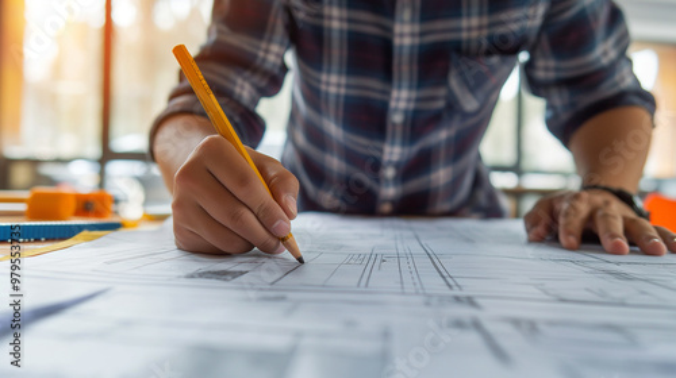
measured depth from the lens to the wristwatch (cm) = 44.3
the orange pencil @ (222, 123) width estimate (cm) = 0.9
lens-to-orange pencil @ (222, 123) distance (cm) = 31.6
